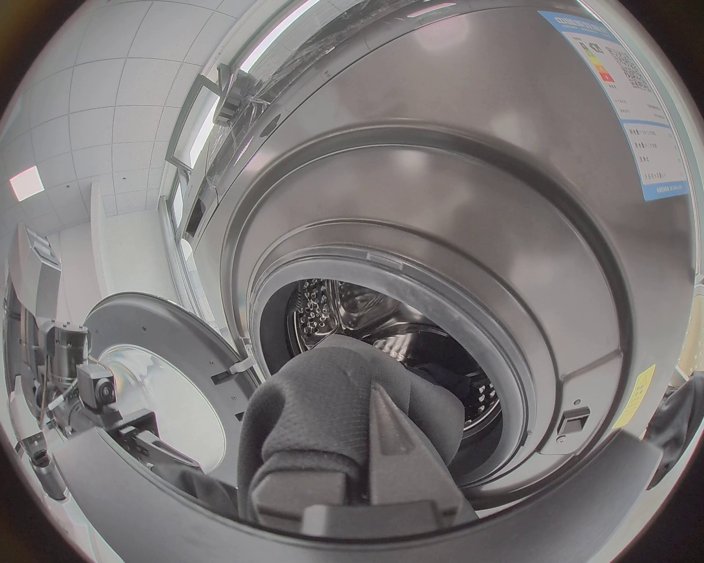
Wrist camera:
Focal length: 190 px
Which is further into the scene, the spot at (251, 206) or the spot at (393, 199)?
the spot at (251, 206)
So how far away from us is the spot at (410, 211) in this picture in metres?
roughly 0.094 m
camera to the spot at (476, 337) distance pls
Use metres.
roughly 0.085 m
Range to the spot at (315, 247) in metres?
roughly 0.129 m
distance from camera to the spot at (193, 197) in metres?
roughly 0.203 m
